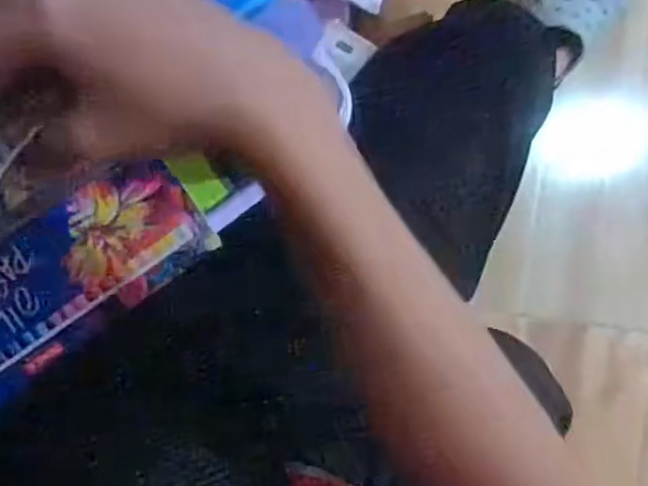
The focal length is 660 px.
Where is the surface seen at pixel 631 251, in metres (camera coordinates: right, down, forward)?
(0.425, 0.010, 0.968)

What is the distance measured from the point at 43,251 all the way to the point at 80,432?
0.094m

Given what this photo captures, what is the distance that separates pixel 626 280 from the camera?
97.3cm

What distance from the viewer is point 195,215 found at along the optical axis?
344mm

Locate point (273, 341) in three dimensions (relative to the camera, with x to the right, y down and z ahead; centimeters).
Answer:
(-2.8, 5.1, 34.5)

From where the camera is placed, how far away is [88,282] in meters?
0.330

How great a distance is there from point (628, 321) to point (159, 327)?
82.0cm

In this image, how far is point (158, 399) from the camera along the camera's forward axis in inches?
13.18

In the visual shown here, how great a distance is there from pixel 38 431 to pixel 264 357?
0.392 ft

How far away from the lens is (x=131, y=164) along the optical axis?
13.12 inches

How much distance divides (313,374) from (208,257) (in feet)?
0.268

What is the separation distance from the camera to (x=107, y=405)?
330mm

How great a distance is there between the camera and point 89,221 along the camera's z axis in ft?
1.084

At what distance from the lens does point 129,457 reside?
1.073ft

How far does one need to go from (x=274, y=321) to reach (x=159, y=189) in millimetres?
92

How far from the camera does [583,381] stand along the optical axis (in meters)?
0.959

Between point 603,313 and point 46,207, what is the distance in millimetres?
844

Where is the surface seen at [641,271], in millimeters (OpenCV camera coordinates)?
(442, 38, 976)
